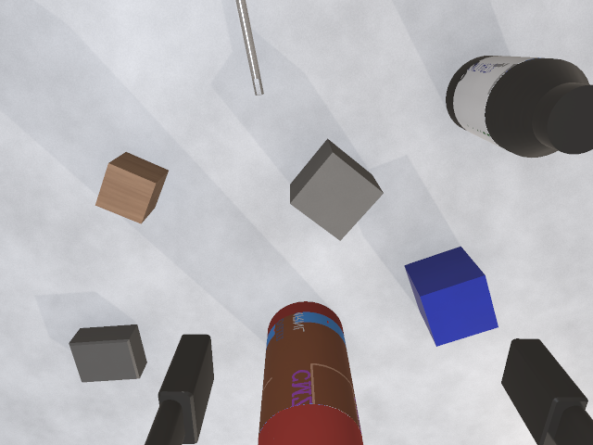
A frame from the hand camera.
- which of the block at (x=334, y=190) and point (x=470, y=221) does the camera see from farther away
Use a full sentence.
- Of the block at (x=334, y=190) and point (x=470, y=221), the one farther from the camera is point (x=470, y=221).
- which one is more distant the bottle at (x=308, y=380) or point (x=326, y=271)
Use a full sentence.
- Of the bottle at (x=308, y=380) and point (x=326, y=271), the more remote from the camera is point (x=326, y=271).
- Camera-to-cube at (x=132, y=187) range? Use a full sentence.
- The z-distance from the camera to the cube at (x=132, y=187) is 0.277 m.
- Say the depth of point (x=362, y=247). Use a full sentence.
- Point (x=362, y=247) sits 0.329 m from the camera.
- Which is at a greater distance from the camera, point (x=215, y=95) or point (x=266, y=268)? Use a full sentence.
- Comparing how far point (x=215, y=95) and point (x=266, y=268) are from the camera, the farther is point (x=266, y=268).
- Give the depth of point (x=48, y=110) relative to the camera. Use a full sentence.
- From where the picture was taken, point (x=48, y=110) is about 0.289 m away.
